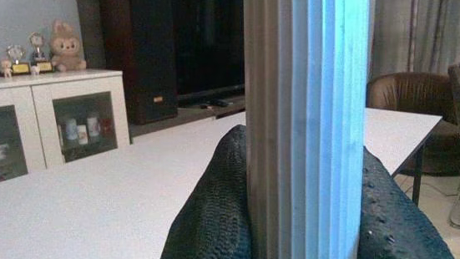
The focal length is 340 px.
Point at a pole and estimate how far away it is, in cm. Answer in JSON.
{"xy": [308, 119], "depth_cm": 5.8}
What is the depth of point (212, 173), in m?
0.071
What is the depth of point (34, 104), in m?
1.121
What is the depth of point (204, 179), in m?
0.071
